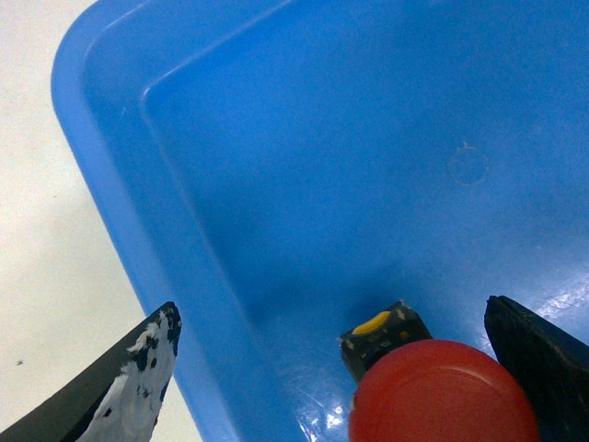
What depth does the camera see the spot at (155, 383) at?
8.6 centimeters
Can you measure the spot at (445, 180) to the spot at (155, 383)?
13.0 centimeters
Find the distance between the spot at (219, 134) and the camera.
17.0 centimeters
Hey, which is nearer the camera, the spot at (23, 35) or the spot at (445, 180)?
the spot at (445, 180)
Quick one: depth of the spot at (527, 170)?
15.2 centimeters
Depth estimate for the spot at (393, 427), please.
7.6 centimeters
How much distance separates the camera from the spot at (368, 249)?
15.5 centimeters
